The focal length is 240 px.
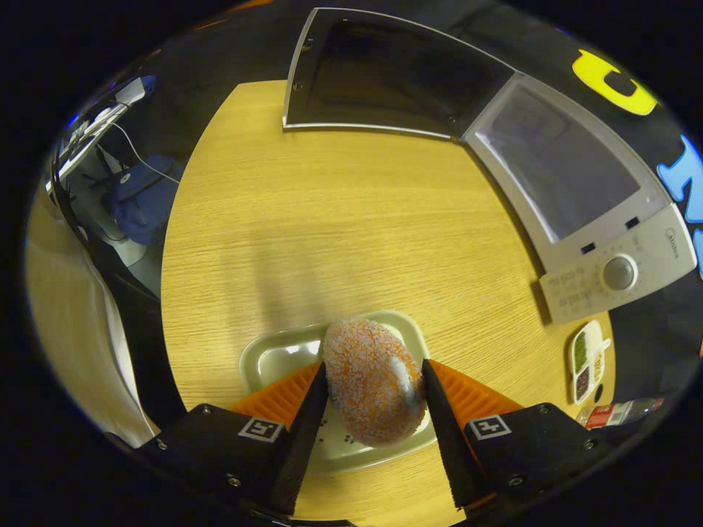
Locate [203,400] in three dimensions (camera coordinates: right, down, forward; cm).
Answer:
(-13.0, 12.8, 13.6)

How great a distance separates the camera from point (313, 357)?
0.566ft

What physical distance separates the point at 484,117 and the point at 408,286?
0.384 meters

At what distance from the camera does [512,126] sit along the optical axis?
0.282m

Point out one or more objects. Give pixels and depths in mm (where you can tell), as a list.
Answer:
- bottle (617, 413)
- sugar-coated doughnut (372, 380): 109 mm
- small divided dish (586, 360)
- pale green tray (277, 359): 167 mm
- microwave oven (584, 197)

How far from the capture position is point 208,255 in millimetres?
188

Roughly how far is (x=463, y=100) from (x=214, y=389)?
55.1 centimetres

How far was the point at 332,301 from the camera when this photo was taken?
19.6 cm

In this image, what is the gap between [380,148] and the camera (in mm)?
298

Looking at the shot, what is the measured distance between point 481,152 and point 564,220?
0.690 ft

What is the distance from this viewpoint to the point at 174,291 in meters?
0.168

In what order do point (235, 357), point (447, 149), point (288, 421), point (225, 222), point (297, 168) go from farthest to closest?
point (447, 149)
point (297, 168)
point (225, 222)
point (235, 357)
point (288, 421)

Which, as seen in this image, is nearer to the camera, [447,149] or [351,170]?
[351,170]

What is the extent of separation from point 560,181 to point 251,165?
43.7cm

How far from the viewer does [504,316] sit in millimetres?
226

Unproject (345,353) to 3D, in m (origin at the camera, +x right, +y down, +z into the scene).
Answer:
(-0.004, 0.058, 0.124)

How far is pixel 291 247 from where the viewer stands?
20.9 centimetres
